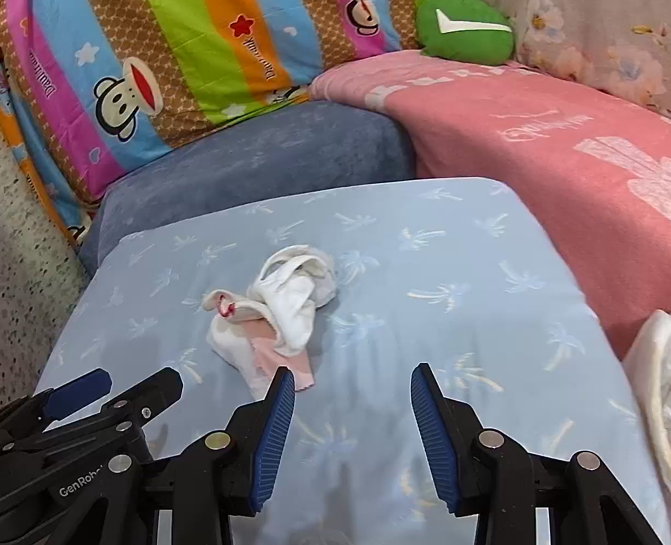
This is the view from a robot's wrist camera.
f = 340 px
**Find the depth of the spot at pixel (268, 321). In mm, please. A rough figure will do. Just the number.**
246

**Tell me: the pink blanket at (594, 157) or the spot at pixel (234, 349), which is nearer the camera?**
spot at pixel (234, 349)

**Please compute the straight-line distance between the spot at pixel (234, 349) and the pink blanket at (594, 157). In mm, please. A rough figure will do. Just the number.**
527

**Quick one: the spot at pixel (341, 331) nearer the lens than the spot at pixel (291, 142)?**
Yep

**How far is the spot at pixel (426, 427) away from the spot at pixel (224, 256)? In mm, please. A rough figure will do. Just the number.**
365

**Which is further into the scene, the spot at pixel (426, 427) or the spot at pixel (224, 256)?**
spot at pixel (224, 256)

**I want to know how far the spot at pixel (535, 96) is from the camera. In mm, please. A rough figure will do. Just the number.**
599

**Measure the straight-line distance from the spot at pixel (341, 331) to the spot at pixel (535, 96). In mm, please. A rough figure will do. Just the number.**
713

